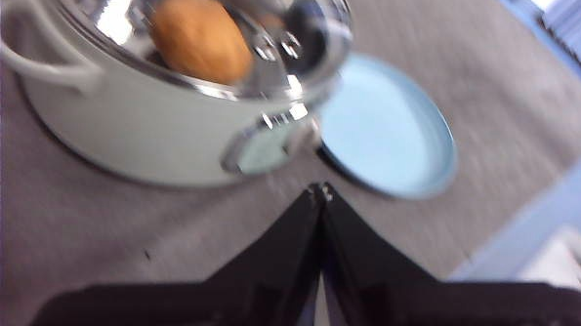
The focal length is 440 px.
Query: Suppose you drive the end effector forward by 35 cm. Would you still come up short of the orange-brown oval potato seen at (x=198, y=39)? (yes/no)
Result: no
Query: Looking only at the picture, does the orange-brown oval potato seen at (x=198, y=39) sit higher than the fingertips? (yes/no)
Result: yes
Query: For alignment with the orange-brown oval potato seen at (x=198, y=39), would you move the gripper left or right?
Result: left
